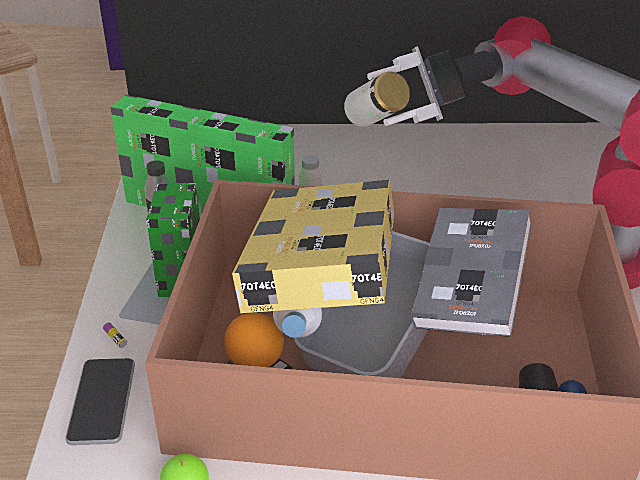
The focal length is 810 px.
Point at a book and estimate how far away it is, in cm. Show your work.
Location: (473, 271)
Edges: (425, 260), (521, 277)
Apparent size = √((521 − 425)² + (277 − 260)²) = 97 px
Actual size ≈ 13.2 cm
Distance from the camera = focal length × actual size / apparent size = 810 × 13.2 / 97 = 110.2 cm
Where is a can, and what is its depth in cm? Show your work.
Location: (377, 99)
Edges: (367, 83), (387, 116)
Apparent size = √((387 − 367)² + (116 − 83)²) = 39 px
Actual size ≈ 6.2 cm
Distance from the camera = focal length × actual size / apparent size = 810 × 6.2 / 39 = 128.8 cm
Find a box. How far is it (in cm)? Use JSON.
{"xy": [318, 249], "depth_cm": 102.2}
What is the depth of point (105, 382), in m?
1.153
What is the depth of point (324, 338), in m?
1.182
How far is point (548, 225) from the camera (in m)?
1.252
